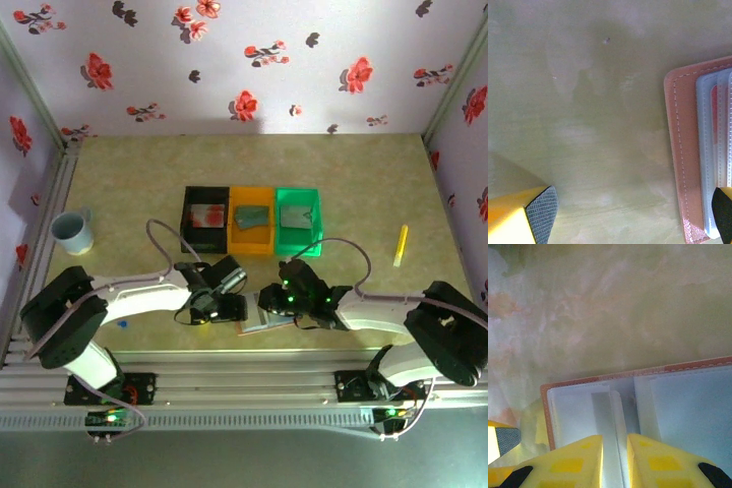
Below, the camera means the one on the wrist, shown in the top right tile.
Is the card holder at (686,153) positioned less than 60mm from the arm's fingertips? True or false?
true
